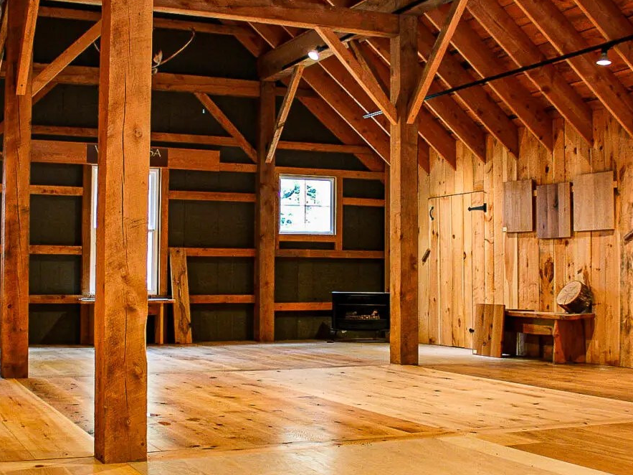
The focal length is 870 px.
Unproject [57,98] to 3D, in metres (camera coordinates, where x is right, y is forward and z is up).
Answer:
(-3.30, 10.96, 1.77)

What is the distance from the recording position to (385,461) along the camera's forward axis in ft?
13.1

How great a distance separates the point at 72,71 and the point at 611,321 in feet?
23.2

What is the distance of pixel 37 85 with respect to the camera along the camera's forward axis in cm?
738

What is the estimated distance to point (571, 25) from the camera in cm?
864

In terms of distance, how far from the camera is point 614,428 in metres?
4.98

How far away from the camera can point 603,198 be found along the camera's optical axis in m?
9.45

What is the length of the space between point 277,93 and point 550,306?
467 centimetres

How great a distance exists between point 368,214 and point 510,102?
3369 mm

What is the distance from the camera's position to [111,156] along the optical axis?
398cm

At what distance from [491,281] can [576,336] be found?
1.64 metres

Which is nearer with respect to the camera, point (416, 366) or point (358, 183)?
point (416, 366)

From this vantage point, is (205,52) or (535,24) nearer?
(535,24)

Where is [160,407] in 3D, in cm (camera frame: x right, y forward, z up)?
(-101, 557, -110)

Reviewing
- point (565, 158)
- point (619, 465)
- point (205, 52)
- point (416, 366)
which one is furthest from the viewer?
point (205, 52)

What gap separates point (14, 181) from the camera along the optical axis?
278 inches

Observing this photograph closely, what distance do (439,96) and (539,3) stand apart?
1.99 meters

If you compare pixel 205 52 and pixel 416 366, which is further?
pixel 205 52

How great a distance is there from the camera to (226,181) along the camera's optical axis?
11951 mm

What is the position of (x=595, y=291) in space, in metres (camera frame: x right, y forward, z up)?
(3.03, 9.56, -0.59)

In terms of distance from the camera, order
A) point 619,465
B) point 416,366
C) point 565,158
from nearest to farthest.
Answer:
point 619,465 → point 416,366 → point 565,158

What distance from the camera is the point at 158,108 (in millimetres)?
11524

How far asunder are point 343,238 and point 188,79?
10.4 feet
